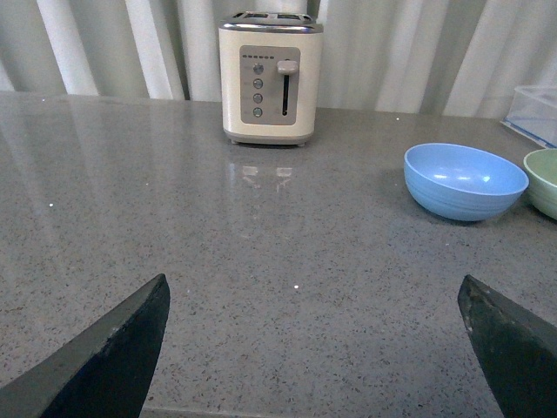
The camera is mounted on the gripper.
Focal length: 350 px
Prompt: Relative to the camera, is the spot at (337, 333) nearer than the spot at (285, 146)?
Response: Yes.

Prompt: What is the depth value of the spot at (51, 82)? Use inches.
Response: 31.4 inches.

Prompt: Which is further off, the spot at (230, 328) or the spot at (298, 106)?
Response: The spot at (298, 106).

